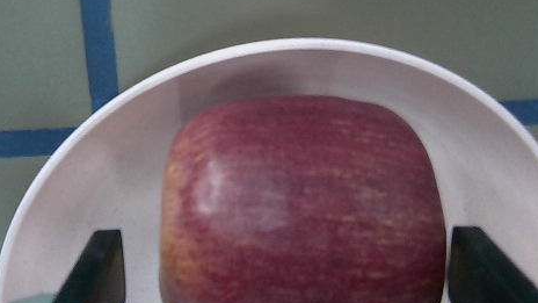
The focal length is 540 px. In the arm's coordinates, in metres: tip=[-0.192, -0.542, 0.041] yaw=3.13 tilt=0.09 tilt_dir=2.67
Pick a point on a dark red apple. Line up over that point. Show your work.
Dark red apple: at (302, 267)
Spot straight below the gripper: (285, 243)
Error right in the picture ~ -0.002 m
Error up in the picture ~ 0.016 m, after correcting for the viewing angle (in raw pixels, the point is below the landing spot)
Picture right, in the arm's axes = (cos(yaw), sin(yaw)) = (cos(3.13), sin(3.13)) = (-1.000, 0.012)
Picture up, in the arm's axes = (-sin(yaw), cos(yaw)) = (-0.012, -1.000)
Move = error right * picture right + error up * picture up = -0.002 * (-1.000, 0.012) + 0.016 * (-0.012, -1.000) = (0.002, -0.016) m
Target = tip + move = (-0.192, -0.542) + (0.002, -0.016) = (-0.190, -0.558) m
Distance to move = sqrt(0.002**2 + (-0.016)**2) = 0.016 m
Lined up before the move (within 0.02 m)? 0.016 < 0.02, so yes
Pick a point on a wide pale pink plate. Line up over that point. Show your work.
Wide pale pink plate: at (101, 182)
Spot straight below the gripper: (285, 243)
Error right in the picture ~ -0.058 m
Error up in the picture ~ 0.011 m
Picture right, in the arm's axes = (cos(yaw), sin(yaw)) = (cos(3.13), sin(3.13)) = (-1.000, 0.012)
Picture up, in the arm's axes = (-sin(yaw), cos(yaw)) = (-0.012, -1.000)
Move = error right * picture right + error up * picture up = -0.058 * (-1.000, 0.012) + 0.011 * (-0.012, -1.000) = (0.058, -0.012) m
Target = tip + move = (-0.192, -0.542) + (0.058, -0.012) = (-0.134, -0.554) m
Distance to move = sqrt(0.058**2 + (-0.012)**2) = 0.059 m
Lined up before the move (within 0.02 m)? 0.059 >= 0.02, so no
